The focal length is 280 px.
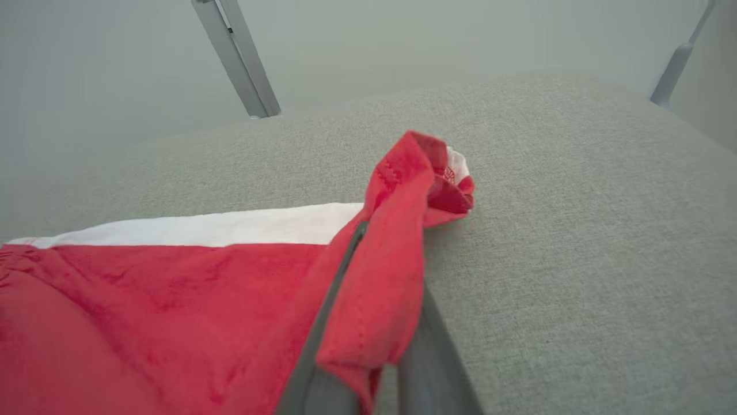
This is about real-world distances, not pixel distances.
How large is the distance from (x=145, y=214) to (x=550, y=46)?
30.03 inches

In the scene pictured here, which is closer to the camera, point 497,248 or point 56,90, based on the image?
point 497,248

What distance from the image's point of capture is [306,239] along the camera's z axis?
0.177 m

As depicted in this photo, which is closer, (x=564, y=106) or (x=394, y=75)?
(x=564, y=106)

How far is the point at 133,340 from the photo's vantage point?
0.476 feet

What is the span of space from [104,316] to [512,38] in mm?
738

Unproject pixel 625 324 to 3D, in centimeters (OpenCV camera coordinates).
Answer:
(12.7, 5.9, 13.5)

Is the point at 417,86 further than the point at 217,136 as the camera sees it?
Yes

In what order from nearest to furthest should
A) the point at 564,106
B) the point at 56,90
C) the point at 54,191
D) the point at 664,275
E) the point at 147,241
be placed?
1. the point at 664,275
2. the point at 147,241
3. the point at 564,106
4. the point at 54,191
5. the point at 56,90

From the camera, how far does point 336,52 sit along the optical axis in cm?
57.3

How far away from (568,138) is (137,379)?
0.332 meters

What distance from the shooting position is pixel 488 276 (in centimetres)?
16.1

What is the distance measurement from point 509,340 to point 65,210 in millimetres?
402

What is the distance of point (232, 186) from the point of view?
249 millimetres

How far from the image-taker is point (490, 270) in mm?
163

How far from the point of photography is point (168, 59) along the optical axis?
0.554 metres

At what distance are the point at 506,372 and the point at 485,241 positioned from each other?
0.072 m

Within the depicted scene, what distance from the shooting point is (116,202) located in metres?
0.264

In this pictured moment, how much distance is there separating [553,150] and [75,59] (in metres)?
0.835

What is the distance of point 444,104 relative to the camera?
30.5cm

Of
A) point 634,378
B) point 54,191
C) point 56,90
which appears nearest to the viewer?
point 634,378

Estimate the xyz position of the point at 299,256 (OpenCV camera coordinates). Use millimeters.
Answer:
(-41, 30, 168)

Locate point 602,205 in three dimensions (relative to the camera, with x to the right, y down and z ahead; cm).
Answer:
(15.5, 0.0, 18.5)
